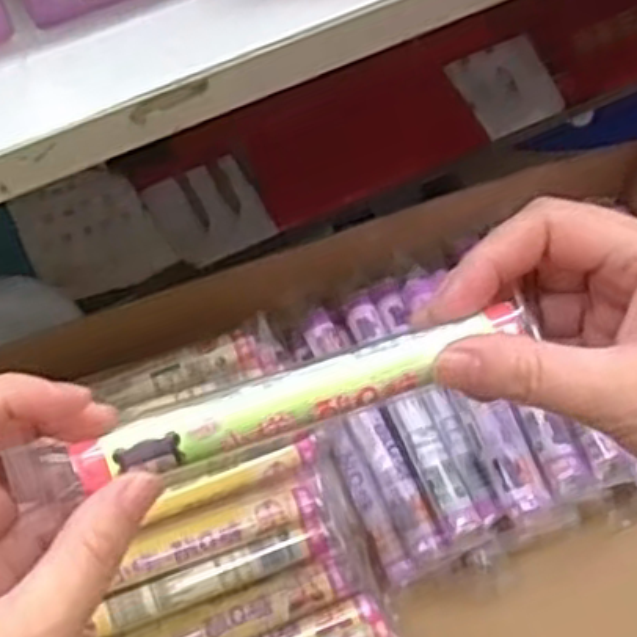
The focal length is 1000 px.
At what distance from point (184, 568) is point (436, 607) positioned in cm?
12.4

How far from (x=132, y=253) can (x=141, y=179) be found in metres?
0.057

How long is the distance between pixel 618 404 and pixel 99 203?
1.571ft

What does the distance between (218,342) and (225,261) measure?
16.9 centimetres

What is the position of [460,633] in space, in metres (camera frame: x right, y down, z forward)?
(0.069, 0.152, 0.480)

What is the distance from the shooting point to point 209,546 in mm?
460

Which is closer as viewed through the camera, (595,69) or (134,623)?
(134,623)

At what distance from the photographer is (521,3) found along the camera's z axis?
0.745 meters

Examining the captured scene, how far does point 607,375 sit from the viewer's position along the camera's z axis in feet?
0.921

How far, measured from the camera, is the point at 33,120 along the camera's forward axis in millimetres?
322

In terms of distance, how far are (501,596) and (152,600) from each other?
16.9 cm

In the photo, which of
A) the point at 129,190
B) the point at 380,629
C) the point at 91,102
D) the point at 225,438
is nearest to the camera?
the point at 225,438

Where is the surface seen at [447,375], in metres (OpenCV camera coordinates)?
(0.039, 0.017, 0.296)

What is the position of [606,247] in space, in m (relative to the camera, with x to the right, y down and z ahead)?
(0.084, -0.021, 0.292)

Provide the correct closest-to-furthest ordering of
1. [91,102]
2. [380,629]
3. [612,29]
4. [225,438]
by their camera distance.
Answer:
[225,438]
[91,102]
[380,629]
[612,29]

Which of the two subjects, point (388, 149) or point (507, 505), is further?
point (388, 149)

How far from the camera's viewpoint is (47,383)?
279 millimetres

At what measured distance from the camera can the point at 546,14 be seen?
0.752 metres

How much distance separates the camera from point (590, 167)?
55.5 cm

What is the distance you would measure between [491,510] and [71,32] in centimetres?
29.2

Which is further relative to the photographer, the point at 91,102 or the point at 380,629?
the point at 380,629

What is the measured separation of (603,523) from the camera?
50.0 cm

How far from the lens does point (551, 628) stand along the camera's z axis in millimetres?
484
